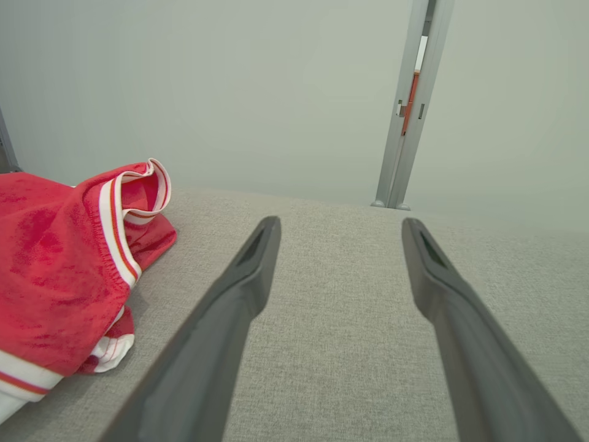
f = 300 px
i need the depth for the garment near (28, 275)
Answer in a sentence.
From the lens, the garment near (28, 275) is about 20.2 cm away.
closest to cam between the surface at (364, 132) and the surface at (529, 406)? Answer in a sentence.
Of the surface at (529, 406) and the surface at (364, 132), the one nearer the lens is the surface at (529, 406).
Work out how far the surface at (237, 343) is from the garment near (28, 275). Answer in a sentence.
The estimated distance from the garment near (28, 275) to the surface at (237, 343) is 19.9 cm.
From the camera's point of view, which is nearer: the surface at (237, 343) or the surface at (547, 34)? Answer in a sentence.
The nearer to the camera, of the surface at (237, 343) and the surface at (547, 34), is the surface at (237, 343).
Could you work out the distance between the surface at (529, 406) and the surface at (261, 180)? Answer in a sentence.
Between the surface at (529, 406) and the surface at (261, 180), the distance is 77.5 cm.
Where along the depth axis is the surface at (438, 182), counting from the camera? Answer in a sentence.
The surface at (438, 182) has a depth from the camera of 73.9 cm.
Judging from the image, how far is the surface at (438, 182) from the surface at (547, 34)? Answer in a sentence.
The 3D distance between the surface at (438, 182) and the surface at (547, 34) comes to 38.6 cm.
